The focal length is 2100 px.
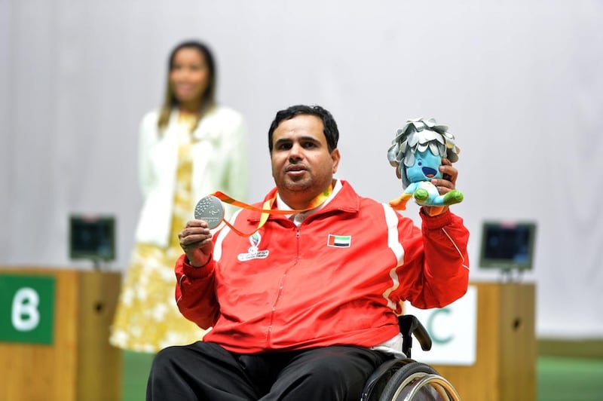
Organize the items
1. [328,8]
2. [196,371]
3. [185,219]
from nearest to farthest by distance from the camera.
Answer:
[196,371] → [185,219] → [328,8]

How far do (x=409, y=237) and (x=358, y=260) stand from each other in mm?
172

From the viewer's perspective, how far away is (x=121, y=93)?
45.1 ft

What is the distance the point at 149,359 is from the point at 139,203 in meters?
1.06

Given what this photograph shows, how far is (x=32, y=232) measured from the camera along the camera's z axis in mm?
14320

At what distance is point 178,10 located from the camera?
532 inches

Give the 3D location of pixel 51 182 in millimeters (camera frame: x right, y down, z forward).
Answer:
(-1686, -125, 14164)

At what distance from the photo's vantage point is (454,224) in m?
4.83

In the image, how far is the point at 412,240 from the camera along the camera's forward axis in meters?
5.10

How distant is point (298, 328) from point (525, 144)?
8022 millimetres

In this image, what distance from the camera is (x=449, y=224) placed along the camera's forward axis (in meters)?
4.82

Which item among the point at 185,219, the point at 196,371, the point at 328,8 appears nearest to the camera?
the point at 196,371

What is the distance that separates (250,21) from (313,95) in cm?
68

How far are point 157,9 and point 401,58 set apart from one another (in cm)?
181

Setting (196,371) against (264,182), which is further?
(264,182)

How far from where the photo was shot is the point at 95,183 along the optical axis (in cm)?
1394

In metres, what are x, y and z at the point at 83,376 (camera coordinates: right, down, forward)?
(-0.94, 0.76, 9.05)

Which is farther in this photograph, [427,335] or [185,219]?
[185,219]

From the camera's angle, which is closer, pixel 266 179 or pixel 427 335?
pixel 427 335

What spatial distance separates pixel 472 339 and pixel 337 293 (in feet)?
12.3

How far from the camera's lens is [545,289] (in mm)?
13078

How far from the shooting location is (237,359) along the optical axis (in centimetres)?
500

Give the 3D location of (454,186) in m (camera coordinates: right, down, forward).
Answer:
(0.35, -0.03, 4.76)
